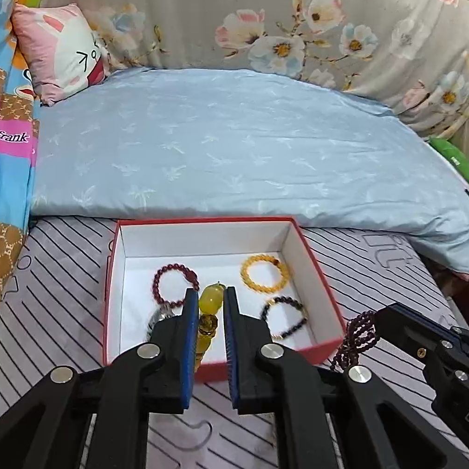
**Question:** Quick check: width of the jewelry located at (262, 256)?
**Answer:** Roughly 6.7 cm.

**Question:** In this image, which is closer: the jewelry located at (262, 256) or the pink bunny cushion?
**Answer:** The jewelry.

**Question:** Quick check: how far is the pale blue quilt located at (156, 143) from the jewelry located at (262, 256)?
**Answer:** Roughly 31.9 cm.

